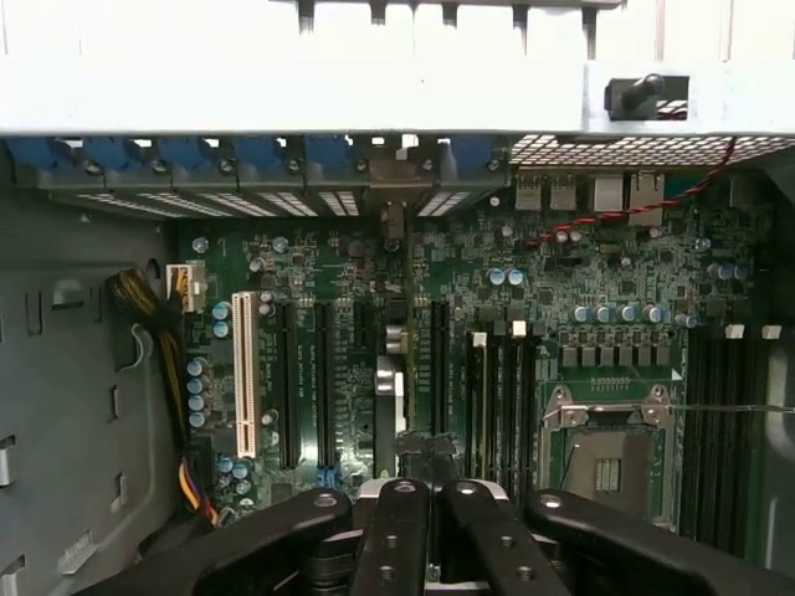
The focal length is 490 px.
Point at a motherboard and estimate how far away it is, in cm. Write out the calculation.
Position in the image: (340, 338)
Endpoints: (187, 363), (692, 357)
Span in pixels = √((692 - 187)² + (363 - 357)²) = 505 px
Physical span ≈ 27.4 cm
Distance from the camera = focal length · physical span / span in pixels = 490 · 27.4 / 505 = 26.6 cm
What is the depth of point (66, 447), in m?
0.172
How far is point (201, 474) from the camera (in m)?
0.245
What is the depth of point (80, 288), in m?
0.181
